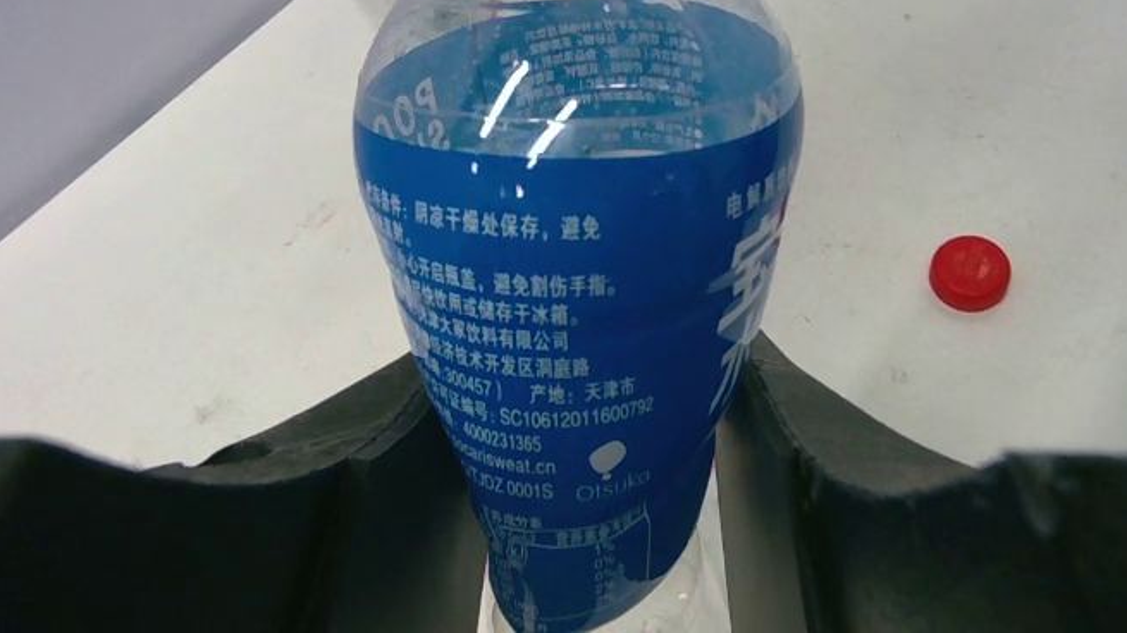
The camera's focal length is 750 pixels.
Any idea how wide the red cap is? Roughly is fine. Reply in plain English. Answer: I'd put it at 0.03 metres.
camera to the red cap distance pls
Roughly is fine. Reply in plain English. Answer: Approximately 0.31 metres.
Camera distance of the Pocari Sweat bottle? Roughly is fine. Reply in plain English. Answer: Its depth is about 0.07 metres.
